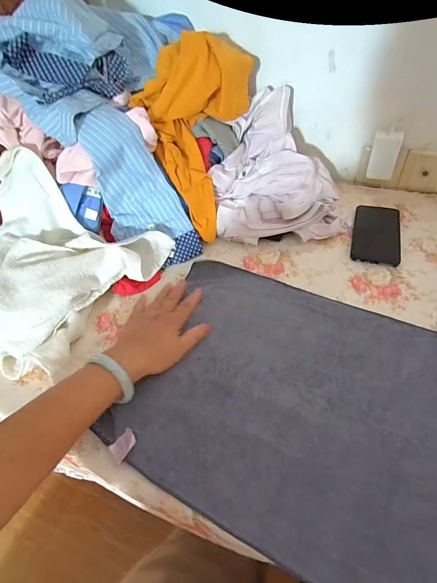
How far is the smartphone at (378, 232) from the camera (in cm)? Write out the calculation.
Opposite edges: (375, 206), (375, 264)
Real span across the line of sight ≈ 10.5 cm
Apparent span = 264 − 206 = 58 px
Focal length ≈ 320 px
Distance = focal length × real span ÷ apparent span = 320 × 10.5 ÷ 58 = 57.9 cm
